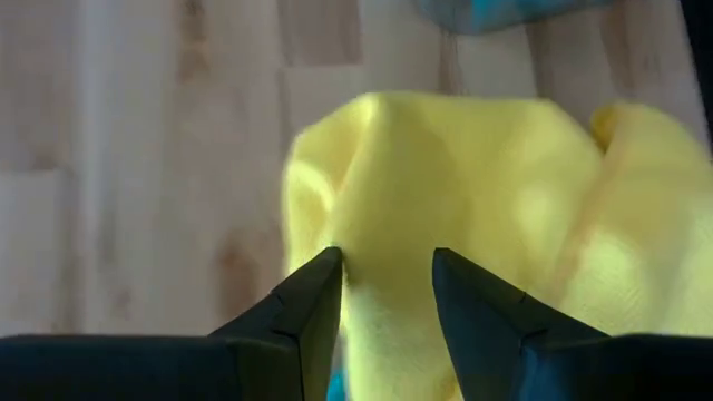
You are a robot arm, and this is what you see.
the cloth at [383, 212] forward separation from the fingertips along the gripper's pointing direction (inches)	0.6
